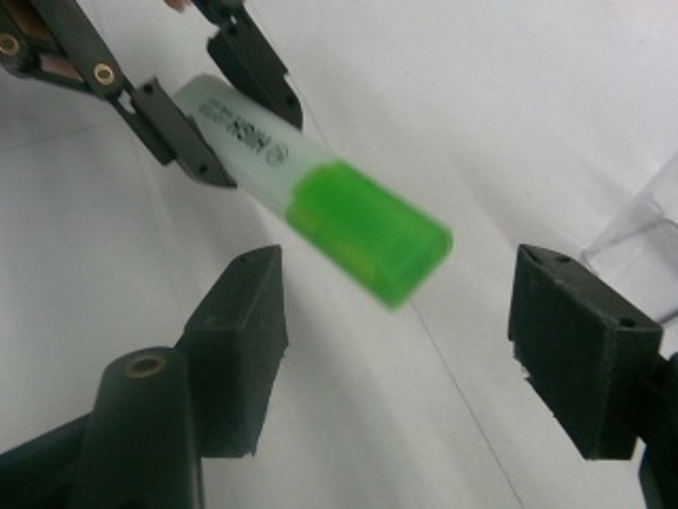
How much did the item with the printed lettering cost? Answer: I can't tell from the photo.
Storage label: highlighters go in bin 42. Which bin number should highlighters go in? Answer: Bin 42.
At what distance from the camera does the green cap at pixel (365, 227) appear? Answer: about 11.9 cm
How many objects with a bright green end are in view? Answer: There is one object with a bright green end.
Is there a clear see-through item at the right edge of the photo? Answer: Yes, there is.
